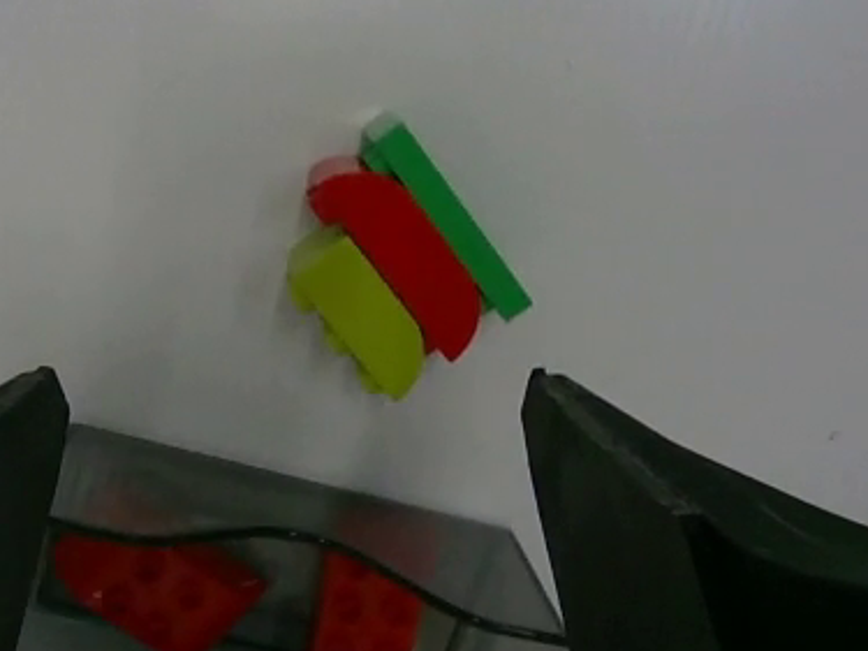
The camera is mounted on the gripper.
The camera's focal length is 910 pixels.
How far to the side of the end effector does the red lego seen at (366, 617) lie? Answer: Roughly 1.8 centimeters right for the red lego seen at (366, 617).
What distance along the pointing axis separates the jaws from the red lego seen at (366, 617)? Answer: 2.1 centimeters forward.
